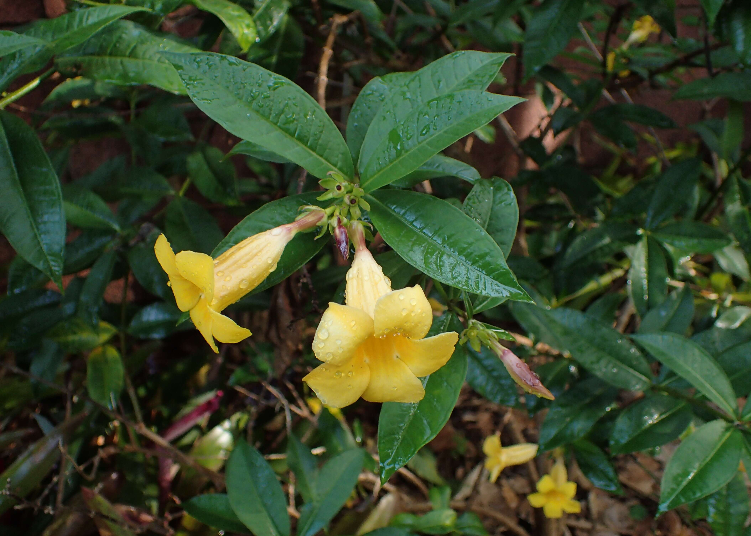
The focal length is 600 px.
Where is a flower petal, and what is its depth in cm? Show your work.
Pixel: (176, 279)
Edges: (157, 238), (191, 307)
Apparent span = sqrt((191 - 157)**2 + (307 - 238)**2) = 77 px
Actual span ~ 2.8 cm
Depth = focal length * actual span / apparent span = 600 * 2.8 / 77 = 21.8 cm
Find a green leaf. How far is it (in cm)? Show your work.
Pixel: (264, 111)
Edges: (168, 54), (353, 168)
Apparent span = sqrt((353 - 168)**2 + (168 - 54)**2) = 217 px
Actual span ~ 8.4 cm
Depth = focal length * actual span / apparent span = 600 * 8.4 / 217 = 23.2 cm
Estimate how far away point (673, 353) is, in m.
0.309
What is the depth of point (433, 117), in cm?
22.2
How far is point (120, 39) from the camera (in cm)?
30.4
